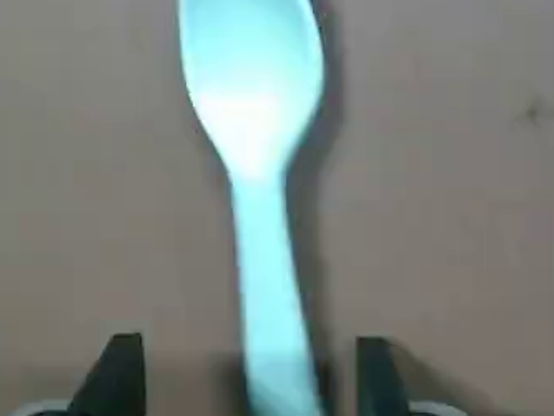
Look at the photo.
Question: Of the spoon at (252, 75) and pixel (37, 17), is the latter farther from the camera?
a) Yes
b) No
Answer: a) Yes

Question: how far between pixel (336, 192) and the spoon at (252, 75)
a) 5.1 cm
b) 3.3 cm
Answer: b) 3.3 cm

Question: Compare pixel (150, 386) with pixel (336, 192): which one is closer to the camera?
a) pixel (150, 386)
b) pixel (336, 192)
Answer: b) pixel (336, 192)

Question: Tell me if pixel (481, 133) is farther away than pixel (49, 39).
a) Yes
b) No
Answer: b) No

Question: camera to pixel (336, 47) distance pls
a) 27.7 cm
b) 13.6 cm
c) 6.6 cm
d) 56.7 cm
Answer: b) 13.6 cm

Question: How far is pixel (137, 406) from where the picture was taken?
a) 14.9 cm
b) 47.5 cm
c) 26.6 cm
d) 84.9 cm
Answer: a) 14.9 cm

